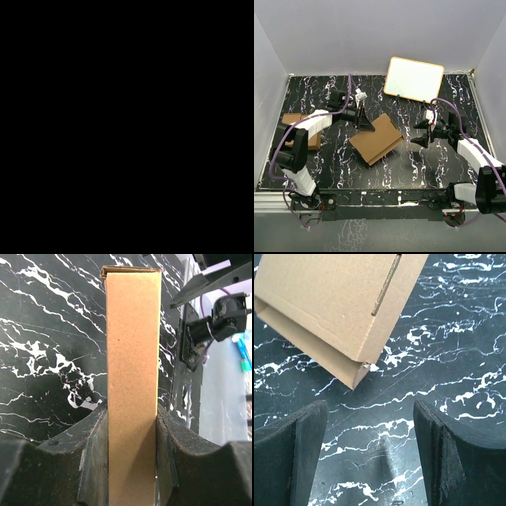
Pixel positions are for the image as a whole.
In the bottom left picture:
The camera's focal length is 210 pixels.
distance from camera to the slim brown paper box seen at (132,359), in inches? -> Close to 4.4 in.
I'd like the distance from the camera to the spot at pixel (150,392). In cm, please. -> Estimated at 11.5 cm.
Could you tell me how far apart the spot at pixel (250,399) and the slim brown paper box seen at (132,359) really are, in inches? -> The distance is about 34.7 in.
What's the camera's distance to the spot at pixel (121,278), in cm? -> 10.5 cm.
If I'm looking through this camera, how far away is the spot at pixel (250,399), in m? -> I'd estimate 0.825 m.
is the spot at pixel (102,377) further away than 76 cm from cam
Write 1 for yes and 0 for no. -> 0
